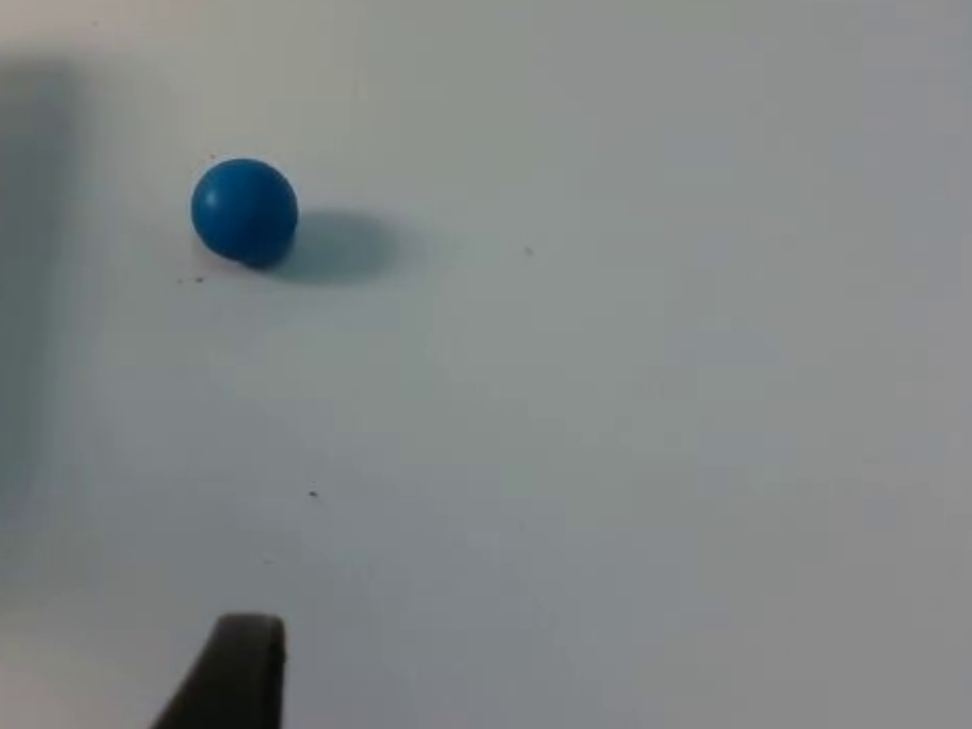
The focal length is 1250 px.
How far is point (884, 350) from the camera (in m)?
0.468
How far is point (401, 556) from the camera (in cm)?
43.1
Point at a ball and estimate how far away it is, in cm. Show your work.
Position in the image: (246, 213)
Edge pixels: (192, 193), (296, 228)
Apparent span = sqrt((296 - 192)^2 + (228 - 193)^2) = 110 px
Actual span: about 4.4 cm
Depth = focal length * actual span / apparent span = 1250 * 4.4 / 110 = 50.0 cm
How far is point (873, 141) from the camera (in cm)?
54.0
